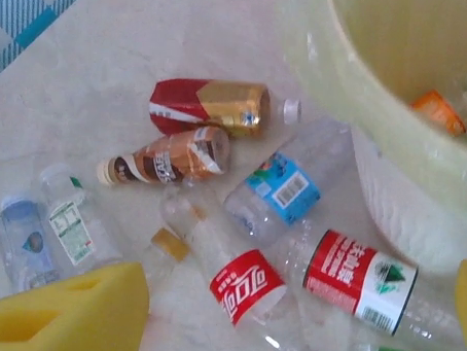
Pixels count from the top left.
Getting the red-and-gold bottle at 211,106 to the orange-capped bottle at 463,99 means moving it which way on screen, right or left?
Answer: Right.
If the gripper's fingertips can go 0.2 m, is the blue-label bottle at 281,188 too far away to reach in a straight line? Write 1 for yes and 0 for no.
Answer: 1
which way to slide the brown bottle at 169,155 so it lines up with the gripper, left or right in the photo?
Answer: Right.
